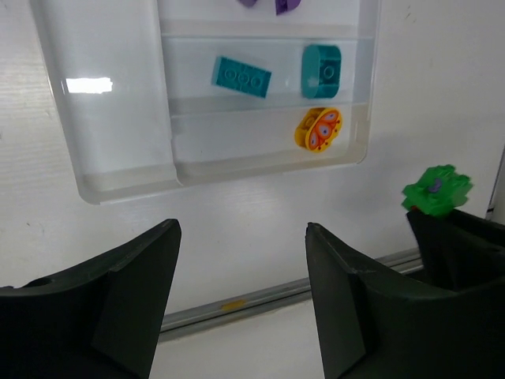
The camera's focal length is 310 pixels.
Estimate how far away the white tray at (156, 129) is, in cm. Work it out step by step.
Actual size ~ 37.5 cm
Opposite edges: (55, 101), (369, 101)
Size in the image = 369 - 55 = 314 px
Distance from the camera = focal length * actual size / size in the image = 310 * 37.5 / 314 = 37.0 cm
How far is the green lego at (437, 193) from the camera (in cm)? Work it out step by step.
Actual size ~ 4.2 cm
Opposite edges: (423, 175), (450, 210)
Size in the image = sqrt((450 - 423)**2 + (210 - 175)**2) = 44 px
Distance from the camera = focal length * actual size / size in the image = 310 * 4.2 / 44 = 29.6 cm
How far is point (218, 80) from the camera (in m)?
0.35
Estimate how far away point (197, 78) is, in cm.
35.6
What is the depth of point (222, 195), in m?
0.42
